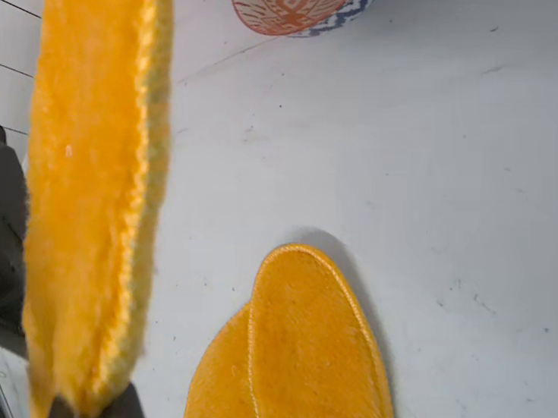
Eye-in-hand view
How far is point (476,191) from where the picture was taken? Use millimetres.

317 millimetres

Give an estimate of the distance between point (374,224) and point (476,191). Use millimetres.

55 millimetres

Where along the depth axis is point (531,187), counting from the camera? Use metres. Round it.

0.30 metres

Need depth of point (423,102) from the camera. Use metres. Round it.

0.34 metres

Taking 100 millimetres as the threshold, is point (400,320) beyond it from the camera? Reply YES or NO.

YES

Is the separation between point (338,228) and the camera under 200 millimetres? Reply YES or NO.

NO

